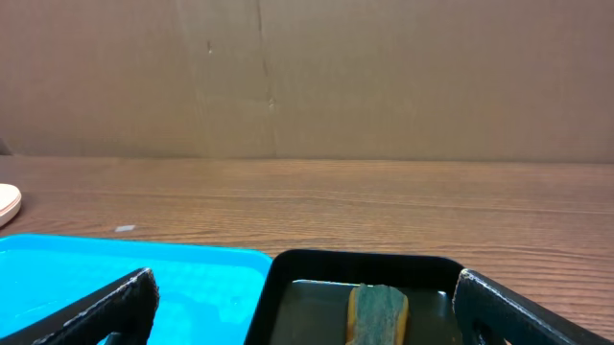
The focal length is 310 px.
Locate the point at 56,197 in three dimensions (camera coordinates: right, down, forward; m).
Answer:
(-0.448, 0.048, 0.556)

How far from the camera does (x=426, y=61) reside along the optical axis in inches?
20.97

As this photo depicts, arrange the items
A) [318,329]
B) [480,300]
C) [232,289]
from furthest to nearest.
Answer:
[232,289], [318,329], [480,300]

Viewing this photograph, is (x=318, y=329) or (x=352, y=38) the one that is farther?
(x=352, y=38)

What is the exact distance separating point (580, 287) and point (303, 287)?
28.3 cm

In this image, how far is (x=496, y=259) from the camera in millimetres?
357

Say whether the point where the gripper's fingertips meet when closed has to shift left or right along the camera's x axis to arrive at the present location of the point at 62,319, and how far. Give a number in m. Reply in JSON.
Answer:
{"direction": "left", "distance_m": 0.049}

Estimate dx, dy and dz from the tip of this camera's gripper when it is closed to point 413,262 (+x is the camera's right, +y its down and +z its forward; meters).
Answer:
(0.108, 0.055, 0.212)

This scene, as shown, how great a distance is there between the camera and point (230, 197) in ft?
1.719

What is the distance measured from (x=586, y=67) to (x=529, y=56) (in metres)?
0.091

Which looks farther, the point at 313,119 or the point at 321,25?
the point at 313,119

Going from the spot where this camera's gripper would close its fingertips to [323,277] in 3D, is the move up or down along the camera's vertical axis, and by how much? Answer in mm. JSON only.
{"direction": "down", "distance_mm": 78}

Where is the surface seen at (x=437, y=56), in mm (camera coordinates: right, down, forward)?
(227, -196, 525)

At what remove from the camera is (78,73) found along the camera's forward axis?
64.9 cm

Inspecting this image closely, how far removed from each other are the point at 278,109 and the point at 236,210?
0.230 m

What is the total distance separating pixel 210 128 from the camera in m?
0.657

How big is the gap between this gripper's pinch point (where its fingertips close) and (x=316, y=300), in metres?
0.239

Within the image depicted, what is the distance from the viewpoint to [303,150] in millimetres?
649

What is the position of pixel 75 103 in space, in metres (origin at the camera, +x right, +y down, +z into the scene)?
(-0.510, -0.152, 0.687)

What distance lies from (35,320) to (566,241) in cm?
59.8

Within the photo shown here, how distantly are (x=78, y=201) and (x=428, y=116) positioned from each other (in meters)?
0.646

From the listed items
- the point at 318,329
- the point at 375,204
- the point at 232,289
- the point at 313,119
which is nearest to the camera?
the point at 318,329

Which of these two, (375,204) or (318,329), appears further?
(375,204)

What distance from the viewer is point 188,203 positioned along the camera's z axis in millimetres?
512

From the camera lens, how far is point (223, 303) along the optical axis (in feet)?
1.046

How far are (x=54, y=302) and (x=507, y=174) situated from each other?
67.2cm

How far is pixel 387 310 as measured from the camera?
269 millimetres
